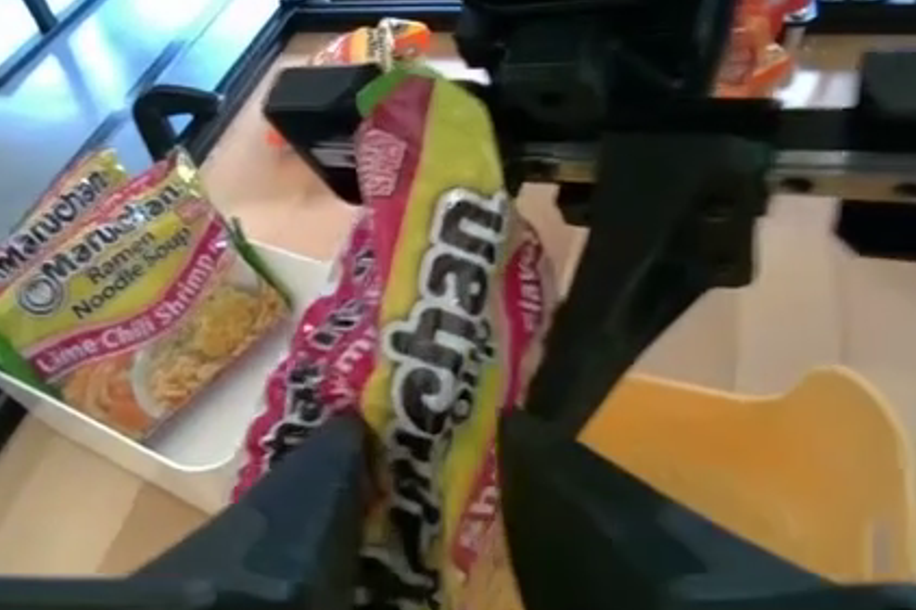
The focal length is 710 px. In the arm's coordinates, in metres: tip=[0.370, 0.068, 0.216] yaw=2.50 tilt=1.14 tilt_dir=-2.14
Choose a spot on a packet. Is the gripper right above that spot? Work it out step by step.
Packet: pixel (426, 326)
Spot straight below the gripper: (427, 433)
Gap right in the picture ≈ 0.001 m
Gap up in the picture ≈ 0.008 m
Picture right, in the arm's axes = (cos(yaw), sin(yaw)) = (cos(2.50), sin(2.50)) = (-0.801, 0.598)
Picture up, in the arm's axes = (-sin(yaw), cos(yaw)) = (-0.598, -0.801)
Move = gap right × picture right + gap up × picture up = 0.001 × (-0.801, 0.598) + 0.008 × (-0.598, -0.801) = (-0.006, -0.006) m
Target = tip + move = (0.370, 0.068) + (-0.006, -0.006) = (0.364, 0.062) m
Distance to move = √((-0.006)² + (-0.006)²) = 0.008 m
Lined up (within 0.02 m)? 0.008 < 0.02, so yes
